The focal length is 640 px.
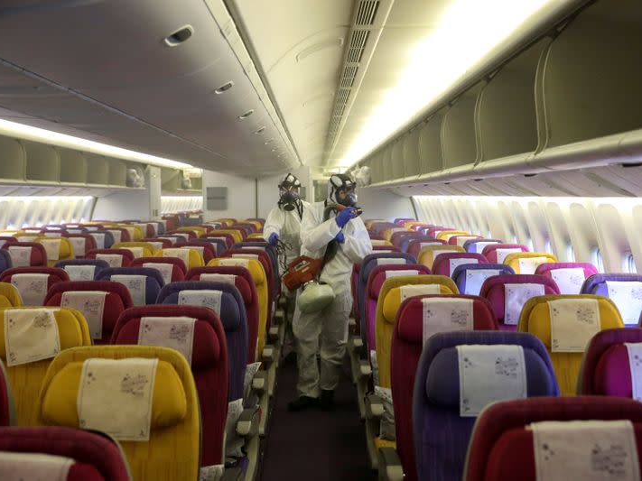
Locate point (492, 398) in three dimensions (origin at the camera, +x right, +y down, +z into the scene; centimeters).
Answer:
(64, 59, 234)

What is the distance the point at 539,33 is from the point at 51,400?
3125 mm

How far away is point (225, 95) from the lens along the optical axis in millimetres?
5388

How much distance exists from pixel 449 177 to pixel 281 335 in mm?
2638

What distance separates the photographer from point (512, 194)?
8729 millimetres

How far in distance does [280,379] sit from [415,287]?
3.69 m

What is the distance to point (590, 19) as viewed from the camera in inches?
135

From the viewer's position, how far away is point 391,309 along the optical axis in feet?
12.5

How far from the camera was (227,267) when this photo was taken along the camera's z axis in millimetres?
4854

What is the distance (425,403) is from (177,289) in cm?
204

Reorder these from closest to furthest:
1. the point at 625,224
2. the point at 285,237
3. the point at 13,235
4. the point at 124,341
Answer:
the point at 124,341 → the point at 625,224 → the point at 285,237 → the point at 13,235

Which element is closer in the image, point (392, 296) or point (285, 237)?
point (392, 296)

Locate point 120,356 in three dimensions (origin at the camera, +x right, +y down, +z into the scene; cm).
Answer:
(-74, 43, 238)

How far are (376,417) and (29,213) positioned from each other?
1521 centimetres

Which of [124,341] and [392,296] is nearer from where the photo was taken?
[124,341]

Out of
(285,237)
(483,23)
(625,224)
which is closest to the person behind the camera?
(483,23)

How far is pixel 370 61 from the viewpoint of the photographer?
706 centimetres

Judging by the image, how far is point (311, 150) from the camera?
1914 cm

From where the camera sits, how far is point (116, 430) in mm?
2311

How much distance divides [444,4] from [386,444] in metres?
3.30

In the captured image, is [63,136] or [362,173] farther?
[362,173]

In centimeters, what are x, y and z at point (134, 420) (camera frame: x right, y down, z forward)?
(-68, 65, 232)

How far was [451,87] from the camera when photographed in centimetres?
575
